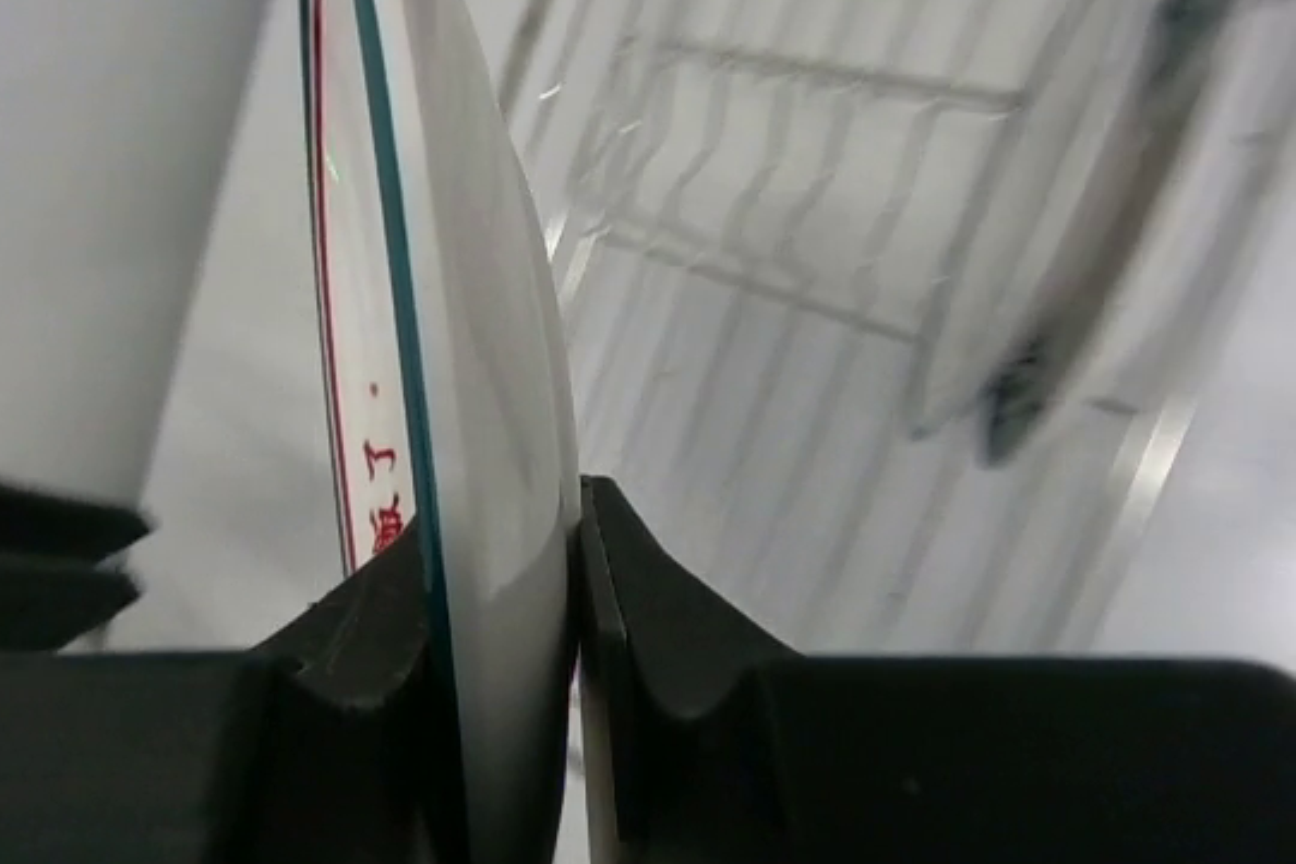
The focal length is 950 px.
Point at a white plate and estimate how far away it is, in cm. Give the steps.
Position in the image: (1059, 164)
Edge pixels: (988, 159), (1093, 212)
Size in pixels = sqrt((1093 - 988)^2 + (212 - 159)^2) = 118 px
Actual size ≈ 4.9 cm
Distance = focal length * actual size / size in pixels = 950 * 4.9 / 118 = 39.4 cm
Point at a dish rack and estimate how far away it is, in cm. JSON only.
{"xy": [798, 20], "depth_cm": 48.2}
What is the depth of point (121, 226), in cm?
84.0
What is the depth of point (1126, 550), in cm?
36.7
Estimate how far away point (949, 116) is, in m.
0.43
